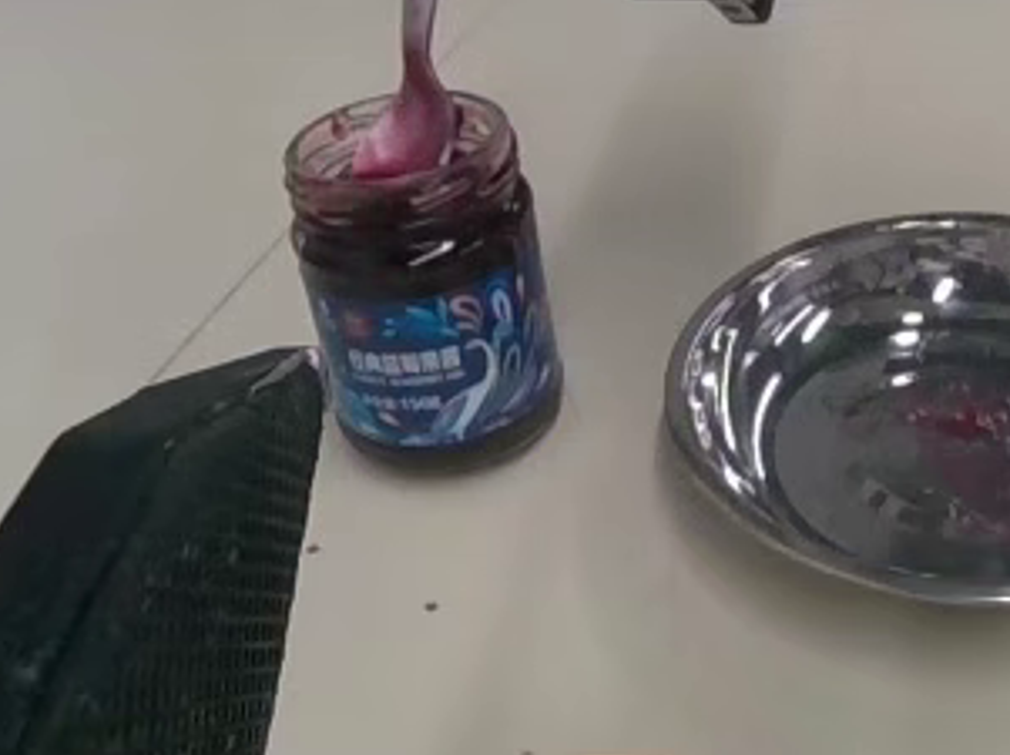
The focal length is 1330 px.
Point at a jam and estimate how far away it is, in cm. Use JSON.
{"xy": [424, 280], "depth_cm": 29.0}
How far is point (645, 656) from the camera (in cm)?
27.0
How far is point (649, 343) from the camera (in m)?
0.360
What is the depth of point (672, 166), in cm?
44.4
